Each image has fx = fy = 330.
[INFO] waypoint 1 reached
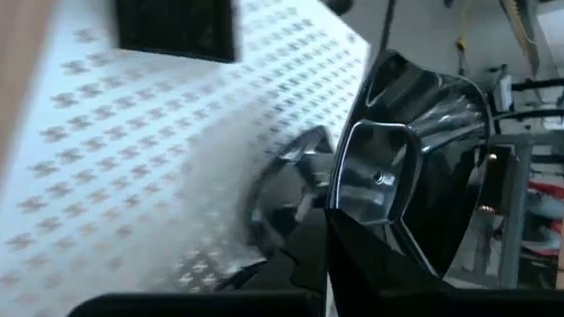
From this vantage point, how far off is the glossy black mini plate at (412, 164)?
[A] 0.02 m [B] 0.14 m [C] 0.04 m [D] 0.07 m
[B] 0.14 m

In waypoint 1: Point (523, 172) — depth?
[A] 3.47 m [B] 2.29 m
[B] 2.29 m

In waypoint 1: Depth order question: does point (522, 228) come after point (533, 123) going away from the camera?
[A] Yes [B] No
[B] No

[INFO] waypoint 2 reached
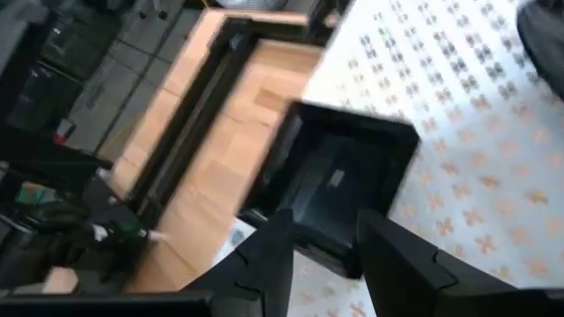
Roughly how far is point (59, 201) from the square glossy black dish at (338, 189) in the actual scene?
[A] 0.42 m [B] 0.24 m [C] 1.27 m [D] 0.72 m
[A] 0.42 m

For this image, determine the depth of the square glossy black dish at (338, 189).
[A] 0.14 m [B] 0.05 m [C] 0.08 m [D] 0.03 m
[A] 0.14 m

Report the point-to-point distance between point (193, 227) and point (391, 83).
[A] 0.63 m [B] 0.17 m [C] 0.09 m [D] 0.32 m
[D] 0.32 m

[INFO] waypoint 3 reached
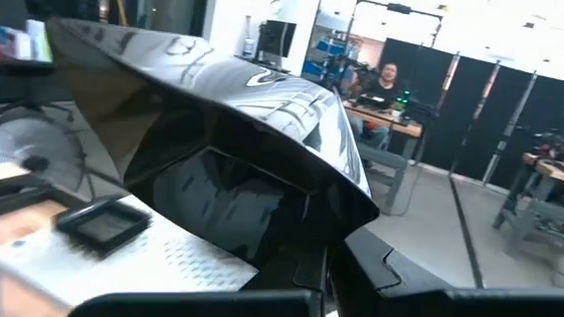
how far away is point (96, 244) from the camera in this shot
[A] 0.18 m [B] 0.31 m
[B] 0.31 m

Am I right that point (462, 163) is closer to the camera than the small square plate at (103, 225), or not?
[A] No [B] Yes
[A] No

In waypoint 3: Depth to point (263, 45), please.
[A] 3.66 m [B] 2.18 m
[A] 3.66 m

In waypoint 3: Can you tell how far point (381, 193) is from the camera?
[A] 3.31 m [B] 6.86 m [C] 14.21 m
[A] 3.31 m

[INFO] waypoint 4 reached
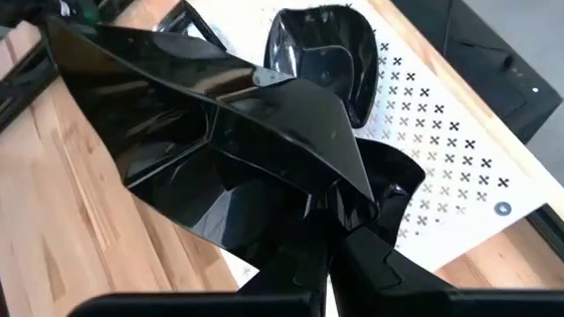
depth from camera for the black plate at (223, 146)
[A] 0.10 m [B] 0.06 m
[A] 0.10 m

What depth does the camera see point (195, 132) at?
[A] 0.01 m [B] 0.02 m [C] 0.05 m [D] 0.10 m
[D] 0.10 m

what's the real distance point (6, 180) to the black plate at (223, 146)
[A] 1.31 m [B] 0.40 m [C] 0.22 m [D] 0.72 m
[D] 0.72 m

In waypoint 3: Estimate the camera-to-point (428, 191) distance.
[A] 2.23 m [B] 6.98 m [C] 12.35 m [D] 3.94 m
[D] 3.94 m

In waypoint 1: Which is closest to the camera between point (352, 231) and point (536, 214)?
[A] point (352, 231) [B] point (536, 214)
[A] point (352, 231)

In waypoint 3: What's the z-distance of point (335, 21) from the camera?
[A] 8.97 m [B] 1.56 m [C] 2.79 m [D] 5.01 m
[D] 5.01 m

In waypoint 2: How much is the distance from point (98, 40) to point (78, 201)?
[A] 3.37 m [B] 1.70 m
[A] 3.37 m

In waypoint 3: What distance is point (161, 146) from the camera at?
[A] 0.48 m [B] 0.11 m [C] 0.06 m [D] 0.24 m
[B] 0.11 m

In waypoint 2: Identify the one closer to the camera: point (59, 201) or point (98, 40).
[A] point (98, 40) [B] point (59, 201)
[B] point (59, 201)

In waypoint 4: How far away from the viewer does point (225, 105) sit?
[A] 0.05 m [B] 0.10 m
[B] 0.10 m

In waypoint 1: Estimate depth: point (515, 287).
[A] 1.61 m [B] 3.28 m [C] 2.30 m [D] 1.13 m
[C] 2.30 m

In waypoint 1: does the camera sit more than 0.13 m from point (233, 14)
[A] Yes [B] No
[A] Yes

